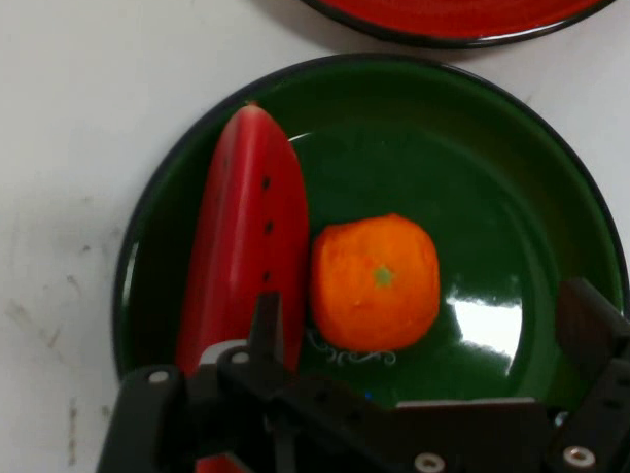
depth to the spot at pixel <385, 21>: 26.8 centimetres
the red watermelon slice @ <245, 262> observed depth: 21.2 centimetres
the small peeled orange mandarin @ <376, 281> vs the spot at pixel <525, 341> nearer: the small peeled orange mandarin @ <376, 281>
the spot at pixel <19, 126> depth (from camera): 28.5 centimetres
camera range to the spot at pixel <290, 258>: 24.8 centimetres
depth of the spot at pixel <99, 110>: 28.6 centimetres
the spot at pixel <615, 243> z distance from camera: 26.9 centimetres
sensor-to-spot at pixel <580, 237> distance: 27.3 centimetres
